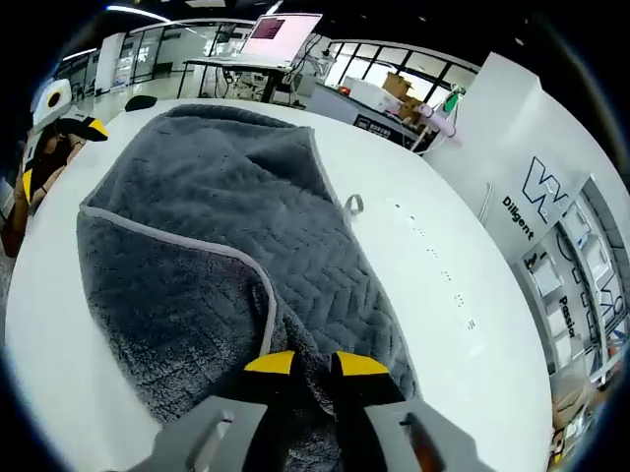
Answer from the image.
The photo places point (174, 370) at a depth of 0.087 m.
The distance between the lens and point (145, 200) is 0.146 m.
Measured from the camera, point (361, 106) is 1.656 m away.
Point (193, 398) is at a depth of 0.082 m.
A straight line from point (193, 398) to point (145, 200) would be 0.176 m long.
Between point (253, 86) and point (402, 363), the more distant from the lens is point (253, 86).
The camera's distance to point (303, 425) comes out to 0.087 m.
